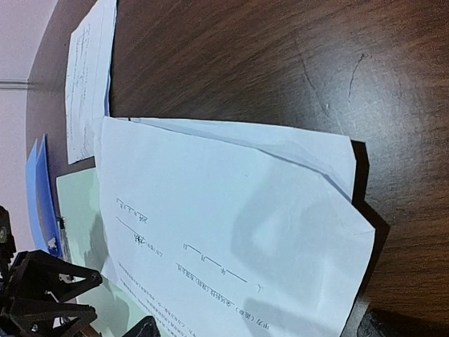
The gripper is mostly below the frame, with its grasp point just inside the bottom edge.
the sheet located at x=235, y=242 sideways distance from gripper (centimetres; use signs: + is right) = -1.0
fingertips to the sheet located at x=235, y=242 along approach axis (centimetres) = 4.3
the sheet located at x=235, y=242 vertical offset from gripper line, end-effector frame (centimetres; use signs: + is down) = -1.2
